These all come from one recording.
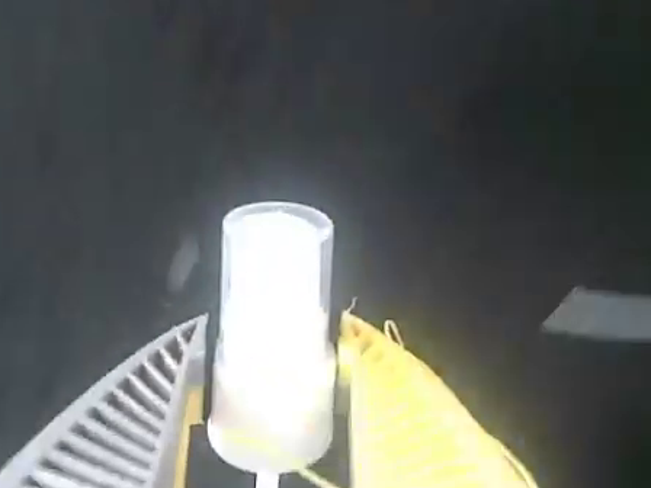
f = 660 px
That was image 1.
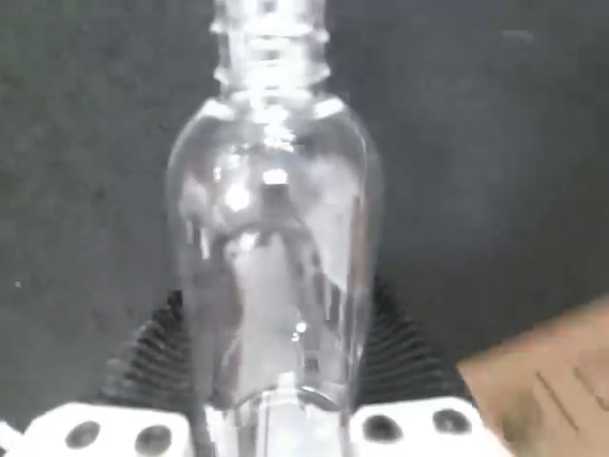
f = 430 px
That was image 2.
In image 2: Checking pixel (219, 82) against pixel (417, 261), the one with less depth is pixel (219, 82).
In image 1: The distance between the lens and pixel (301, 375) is 119 mm.
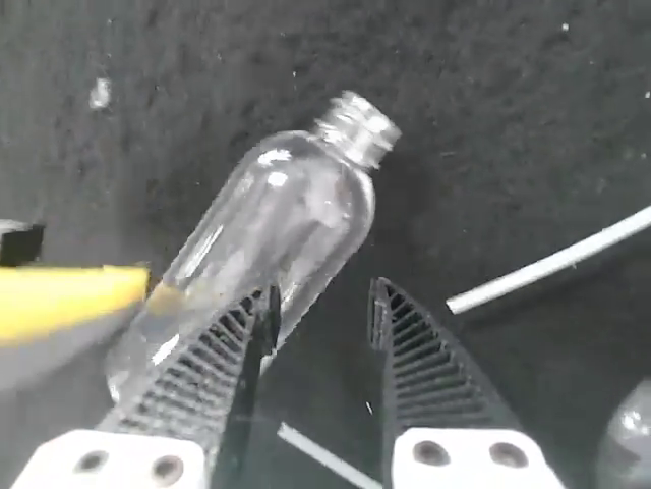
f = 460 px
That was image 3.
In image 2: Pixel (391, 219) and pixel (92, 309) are 101 mm apart.
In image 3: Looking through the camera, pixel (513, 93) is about 131 mm away.
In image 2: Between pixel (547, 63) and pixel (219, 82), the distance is 81 mm.
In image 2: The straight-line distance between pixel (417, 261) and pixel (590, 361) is 56 mm.
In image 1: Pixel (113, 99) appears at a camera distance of 282 mm.
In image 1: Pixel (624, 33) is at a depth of 244 mm.
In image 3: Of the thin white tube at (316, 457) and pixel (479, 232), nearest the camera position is pixel (479, 232).
